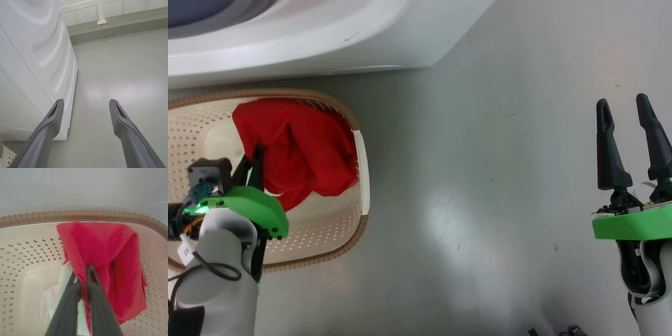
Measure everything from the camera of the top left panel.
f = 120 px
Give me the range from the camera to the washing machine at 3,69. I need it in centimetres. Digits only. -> 16.8
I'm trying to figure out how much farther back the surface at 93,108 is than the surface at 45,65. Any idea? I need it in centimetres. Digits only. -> 18.9
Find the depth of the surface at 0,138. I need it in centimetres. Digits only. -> 38.5
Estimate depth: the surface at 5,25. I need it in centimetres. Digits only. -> 17.5
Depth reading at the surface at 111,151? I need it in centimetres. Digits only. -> 35.5
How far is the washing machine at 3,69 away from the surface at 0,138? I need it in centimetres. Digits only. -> 34.6
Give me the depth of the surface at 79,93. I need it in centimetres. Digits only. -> 55.3
